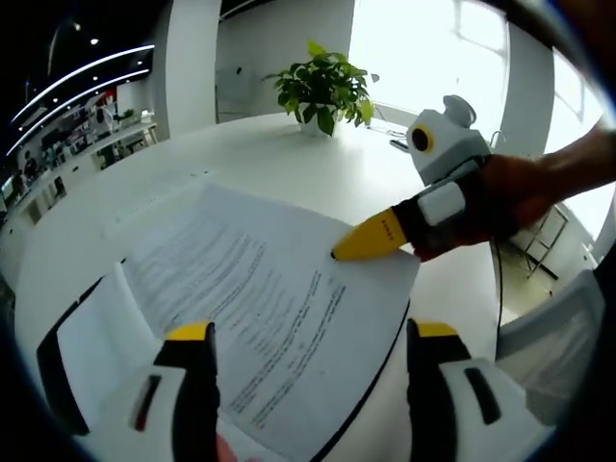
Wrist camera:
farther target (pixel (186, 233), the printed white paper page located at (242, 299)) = pixel (186, 233)
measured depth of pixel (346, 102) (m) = 0.523
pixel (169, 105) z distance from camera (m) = 1.653
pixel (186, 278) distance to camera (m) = 0.182
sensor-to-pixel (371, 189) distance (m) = 0.390
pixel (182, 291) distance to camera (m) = 0.170
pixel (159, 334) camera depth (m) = 0.129
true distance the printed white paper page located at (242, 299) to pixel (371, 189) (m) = 0.321
